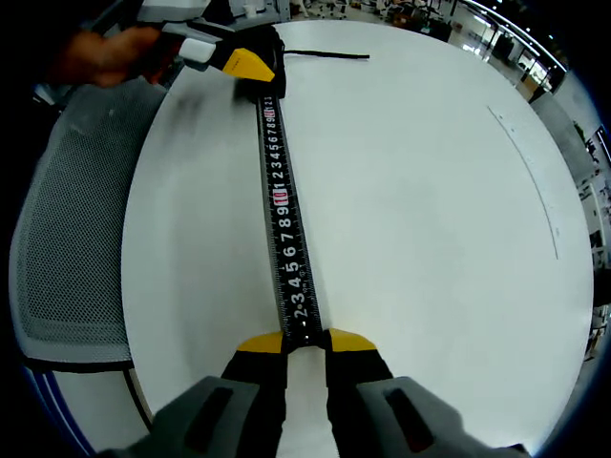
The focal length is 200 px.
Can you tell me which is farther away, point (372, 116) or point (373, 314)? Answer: Point (372, 116).
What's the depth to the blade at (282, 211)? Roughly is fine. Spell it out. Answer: One hundred thirty-one millimetres.
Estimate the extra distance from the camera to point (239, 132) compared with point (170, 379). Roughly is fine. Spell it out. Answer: Sixty-three millimetres.
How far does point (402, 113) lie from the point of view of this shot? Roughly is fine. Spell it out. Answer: One hundred eighty-one millimetres.
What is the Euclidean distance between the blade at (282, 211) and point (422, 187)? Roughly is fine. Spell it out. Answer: One hundred twenty-three millimetres.
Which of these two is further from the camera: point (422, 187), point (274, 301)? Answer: Point (422, 187).
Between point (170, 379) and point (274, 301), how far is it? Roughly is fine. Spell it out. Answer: One hundred thirty-two millimetres.
